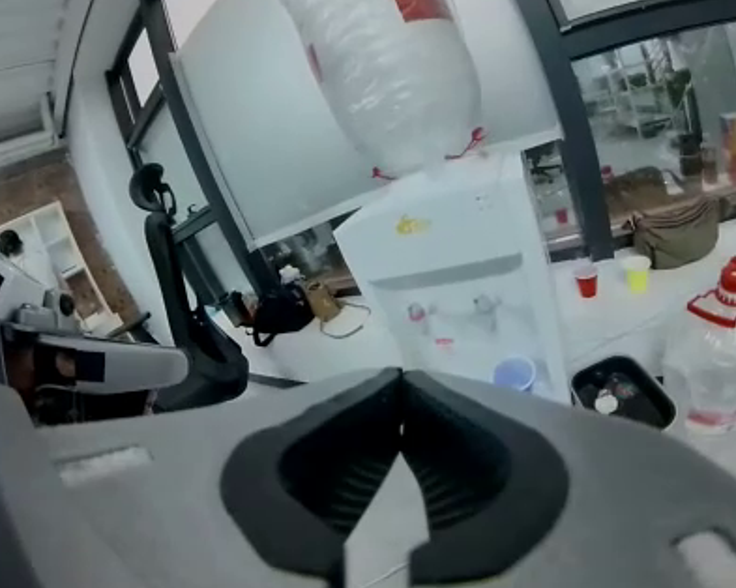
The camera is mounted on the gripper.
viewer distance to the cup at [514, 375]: 45 centimeters.
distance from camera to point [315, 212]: 127 centimeters.
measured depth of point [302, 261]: 165 centimeters.
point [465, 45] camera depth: 31 centimeters.
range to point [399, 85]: 30 centimeters.
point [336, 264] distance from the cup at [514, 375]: 120 centimeters.
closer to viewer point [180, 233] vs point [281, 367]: Point [281, 367].
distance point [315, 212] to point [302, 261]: 44 centimeters.
